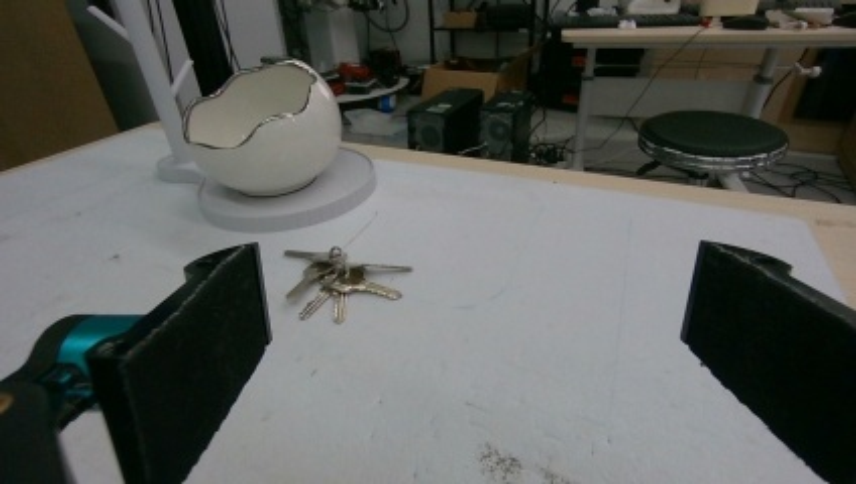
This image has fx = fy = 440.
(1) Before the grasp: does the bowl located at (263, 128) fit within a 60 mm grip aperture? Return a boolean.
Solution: false
